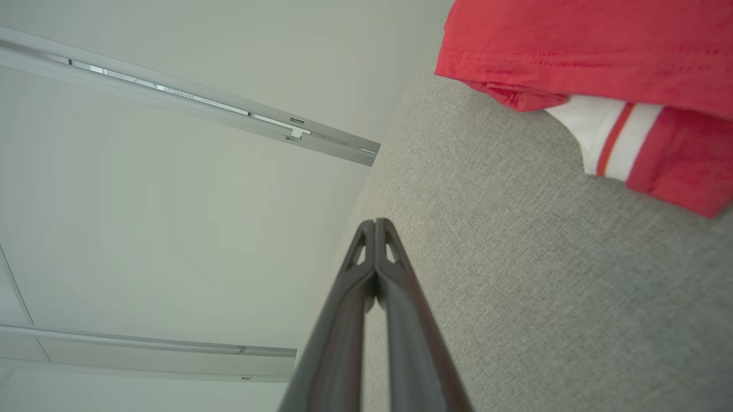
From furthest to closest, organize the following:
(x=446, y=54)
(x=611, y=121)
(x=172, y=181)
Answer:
(x=172, y=181)
(x=446, y=54)
(x=611, y=121)

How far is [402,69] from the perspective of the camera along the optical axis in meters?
0.648

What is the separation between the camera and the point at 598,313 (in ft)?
0.390

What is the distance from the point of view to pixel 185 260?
0.726 metres

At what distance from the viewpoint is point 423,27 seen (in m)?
0.620

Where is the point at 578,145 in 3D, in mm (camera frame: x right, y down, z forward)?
(107, -30, 141)

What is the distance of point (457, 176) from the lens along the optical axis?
0.729ft

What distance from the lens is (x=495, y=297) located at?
0.546 feet

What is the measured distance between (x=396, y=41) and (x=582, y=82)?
58.9 cm

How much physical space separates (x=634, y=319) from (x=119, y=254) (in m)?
0.908

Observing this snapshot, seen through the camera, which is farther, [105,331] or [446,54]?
[105,331]

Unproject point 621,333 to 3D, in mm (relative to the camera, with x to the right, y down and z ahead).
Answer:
(103, 52, 110)

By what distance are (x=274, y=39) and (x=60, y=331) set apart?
38.52 inches

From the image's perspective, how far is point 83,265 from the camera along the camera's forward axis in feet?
2.193

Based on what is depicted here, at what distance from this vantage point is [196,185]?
652 mm

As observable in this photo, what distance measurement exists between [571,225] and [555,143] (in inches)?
1.85

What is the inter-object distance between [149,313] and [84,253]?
0.231 metres

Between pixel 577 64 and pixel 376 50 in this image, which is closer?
pixel 577 64

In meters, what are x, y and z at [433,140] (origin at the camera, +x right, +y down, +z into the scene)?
(0.064, -0.061, 0.269)

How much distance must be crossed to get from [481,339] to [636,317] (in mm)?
81

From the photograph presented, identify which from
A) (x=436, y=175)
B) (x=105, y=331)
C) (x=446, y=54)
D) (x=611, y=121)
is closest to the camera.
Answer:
(x=611, y=121)

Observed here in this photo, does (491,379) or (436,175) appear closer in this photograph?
(491,379)

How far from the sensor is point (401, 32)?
1.994 ft
